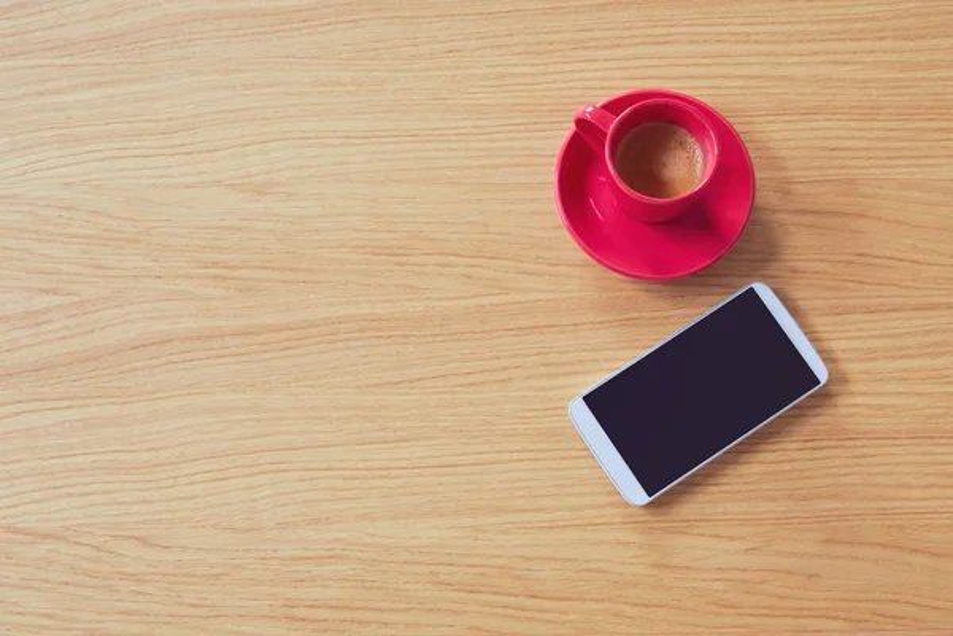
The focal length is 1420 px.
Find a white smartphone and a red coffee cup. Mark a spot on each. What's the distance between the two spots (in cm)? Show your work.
White smartphone: at (696, 395), depth: about 81.8 cm
Red coffee cup: at (623, 126), depth: about 78.1 cm
Offset across the image: about 15.7 cm
Depth offset = 81.8 - 78.1 = 3.7 cm
Distance = sqrt(offset across the image^2 + depth offset^2) = sqrt(15.7^2 + 3.7^2) = 16.1 cm
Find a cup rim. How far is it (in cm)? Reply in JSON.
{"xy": [617, 132], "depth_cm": 78.0}
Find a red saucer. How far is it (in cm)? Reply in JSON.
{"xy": [661, 237], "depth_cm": 82.0}
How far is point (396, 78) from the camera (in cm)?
84.4
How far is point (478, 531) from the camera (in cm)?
82.3
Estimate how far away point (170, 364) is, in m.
0.841
